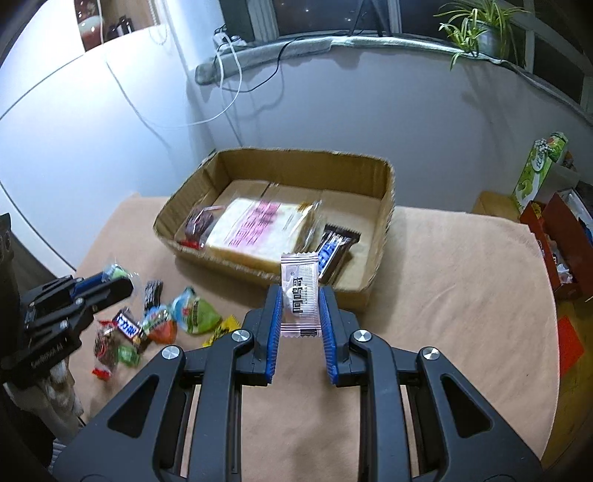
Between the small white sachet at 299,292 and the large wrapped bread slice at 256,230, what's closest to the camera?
the small white sachet
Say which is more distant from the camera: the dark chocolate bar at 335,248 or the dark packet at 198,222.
the dark packet
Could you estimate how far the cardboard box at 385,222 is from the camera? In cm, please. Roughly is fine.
20 cm
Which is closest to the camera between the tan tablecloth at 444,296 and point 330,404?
point 330,404
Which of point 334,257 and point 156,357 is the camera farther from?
point 334,257
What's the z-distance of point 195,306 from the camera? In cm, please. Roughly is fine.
22 cm
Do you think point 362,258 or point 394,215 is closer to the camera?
point 362,258
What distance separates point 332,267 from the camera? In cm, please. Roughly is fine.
22 cm
